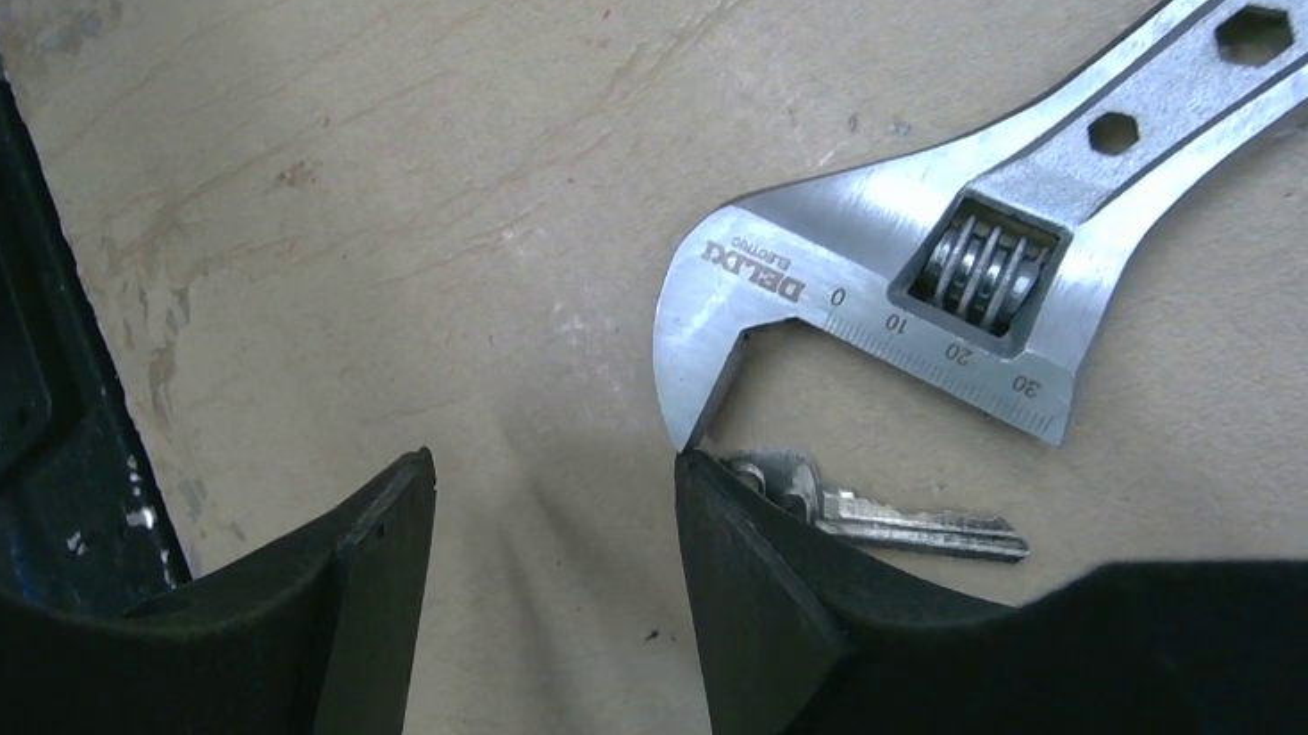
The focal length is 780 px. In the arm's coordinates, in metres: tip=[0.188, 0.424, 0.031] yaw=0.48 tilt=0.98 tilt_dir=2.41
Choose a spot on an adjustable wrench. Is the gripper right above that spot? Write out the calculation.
Adjustable wrench: pixel (948, 252)
Where the gripper would land: (595, 446)
Error right in the image ≈ 0.069 m
Error up in the image ≈ 0.034 m
Image right, in the arm's axes = (cos(yaw), sin(yaw)) = (cos(0.48), sin(0.48)) = (0.887, 0.462)
Image up, in the arm's axes = (-sin(yaw), cos(yaw)) = (-0.462, 0.887)
Move = error right × image right + error up × image up = 0.069 × (0.887, 0.462) + 0.034 × (-0.462, 0.887) = (0.045, 0.062) m
Target = tip + move = (0.188, 0.424) + (0.045, 0.062) = (0.233, 0.486) m
Distance to move = √(0.045² + 0.062²) = 0.077 m
Lined up (within 0.02 m)? 0.077 ≥ 0.02, so no
